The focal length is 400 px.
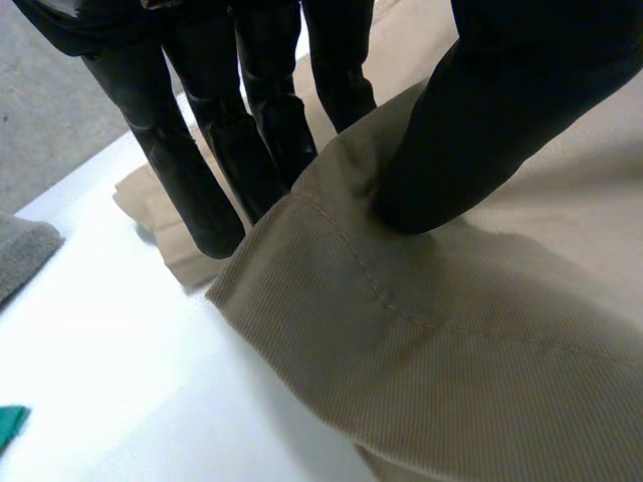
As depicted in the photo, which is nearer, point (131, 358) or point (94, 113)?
point (131, 358)

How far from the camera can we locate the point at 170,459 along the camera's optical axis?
6.10 inches

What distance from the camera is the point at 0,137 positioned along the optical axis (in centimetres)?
53.2

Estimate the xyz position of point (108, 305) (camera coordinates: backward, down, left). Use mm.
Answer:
(-253, 40, 138)

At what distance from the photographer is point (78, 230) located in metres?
0.37

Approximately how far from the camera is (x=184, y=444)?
0.16 meters

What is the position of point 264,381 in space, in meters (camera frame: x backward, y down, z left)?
(-0.162, 0.056, 0.024)

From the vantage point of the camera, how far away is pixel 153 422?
172 mm

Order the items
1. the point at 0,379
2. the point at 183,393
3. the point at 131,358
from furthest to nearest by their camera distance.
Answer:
1. the point at 0,379
2. the point at 131,358
3. the point at 183,393

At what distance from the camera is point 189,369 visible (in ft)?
0.61

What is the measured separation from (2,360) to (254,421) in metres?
0.22

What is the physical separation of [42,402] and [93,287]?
86mm

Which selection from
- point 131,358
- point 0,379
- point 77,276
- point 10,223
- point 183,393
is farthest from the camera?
point 10,223

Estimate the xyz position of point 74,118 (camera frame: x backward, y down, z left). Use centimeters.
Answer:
(-57.2, -18.4, 36.3)

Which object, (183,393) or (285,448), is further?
(183,393)

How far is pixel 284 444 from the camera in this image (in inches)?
5.53

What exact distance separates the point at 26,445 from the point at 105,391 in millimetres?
45

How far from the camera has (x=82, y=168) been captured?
57.7cm

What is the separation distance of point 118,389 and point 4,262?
0.697 feet

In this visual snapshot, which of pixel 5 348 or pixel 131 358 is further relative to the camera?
pixel 5 348

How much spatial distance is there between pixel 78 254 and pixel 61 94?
0.35 m

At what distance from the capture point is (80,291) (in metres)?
0.28

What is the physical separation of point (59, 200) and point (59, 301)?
271 millimetres
